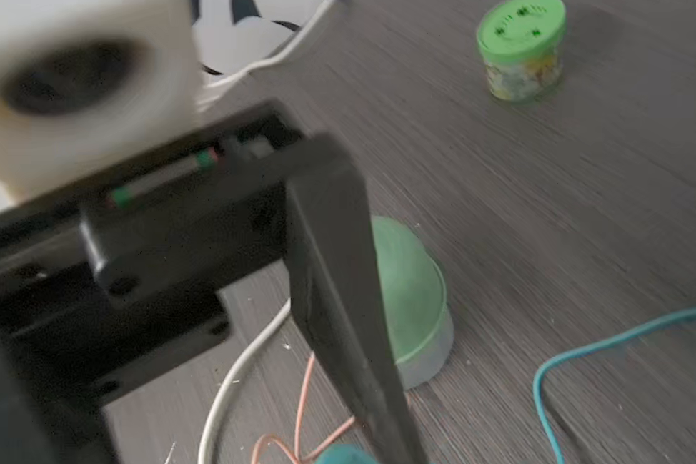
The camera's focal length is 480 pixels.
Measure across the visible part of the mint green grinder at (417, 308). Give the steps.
Physical size ≈ 10.8 cm
Edges: (403, 225), (429, 379)
Size in the image = √((429 - 403)² + (379 - 225)²) = 156 px
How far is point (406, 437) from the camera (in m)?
0.11
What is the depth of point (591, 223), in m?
0.36
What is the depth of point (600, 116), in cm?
39.5
